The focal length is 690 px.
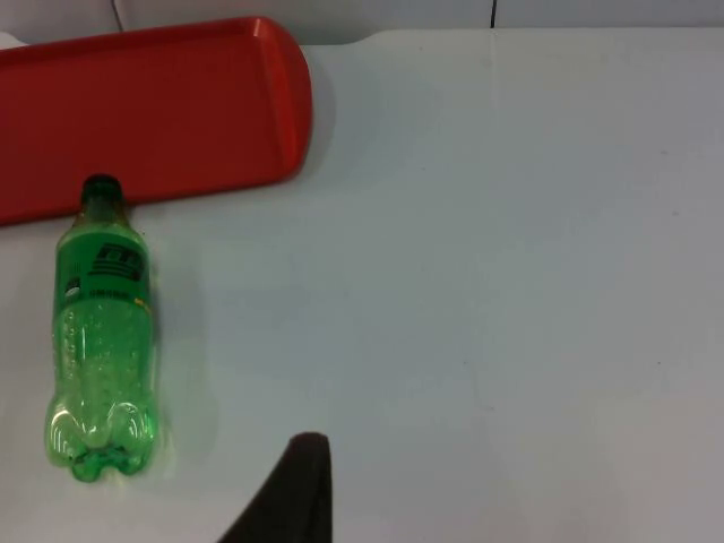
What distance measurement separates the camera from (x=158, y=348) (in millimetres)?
481

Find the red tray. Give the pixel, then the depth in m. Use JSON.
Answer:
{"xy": [147, 112], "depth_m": 0.650}

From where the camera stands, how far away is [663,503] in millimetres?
398

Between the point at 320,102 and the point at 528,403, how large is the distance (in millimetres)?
360

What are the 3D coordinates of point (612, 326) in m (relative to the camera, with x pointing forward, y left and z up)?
(0.478, -0.174, -0.024)

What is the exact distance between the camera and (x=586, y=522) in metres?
0.393

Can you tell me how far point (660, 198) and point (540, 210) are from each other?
0.096 metres

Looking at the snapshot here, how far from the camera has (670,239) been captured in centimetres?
52.8

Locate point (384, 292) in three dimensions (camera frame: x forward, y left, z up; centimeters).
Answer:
(50.5, -1.7, -0.1)

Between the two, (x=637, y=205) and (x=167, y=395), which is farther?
(x=637, y=205)

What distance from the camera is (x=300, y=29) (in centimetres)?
73.9

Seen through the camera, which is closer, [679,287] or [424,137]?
[679,287]

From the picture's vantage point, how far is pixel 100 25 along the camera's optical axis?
29.49 inches

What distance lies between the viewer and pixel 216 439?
0.434 meters

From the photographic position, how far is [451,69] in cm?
68.1

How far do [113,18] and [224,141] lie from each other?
9.66 inches

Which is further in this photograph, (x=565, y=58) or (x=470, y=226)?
(x=565, y=58)

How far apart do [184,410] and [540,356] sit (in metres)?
0.237
